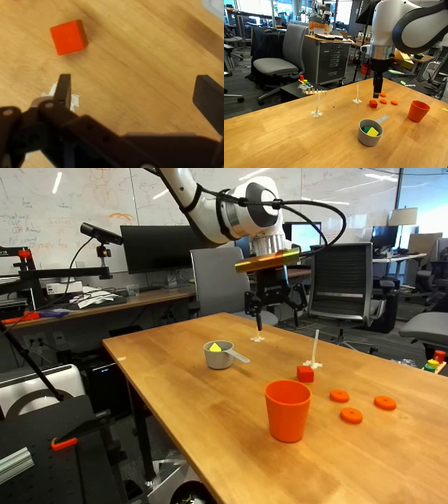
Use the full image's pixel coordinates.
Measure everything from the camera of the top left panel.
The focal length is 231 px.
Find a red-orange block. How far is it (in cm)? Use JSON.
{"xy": [68, 37], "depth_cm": 25.3}
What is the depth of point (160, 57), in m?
0.27
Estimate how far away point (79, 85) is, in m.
0.29
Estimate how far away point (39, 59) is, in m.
0.29
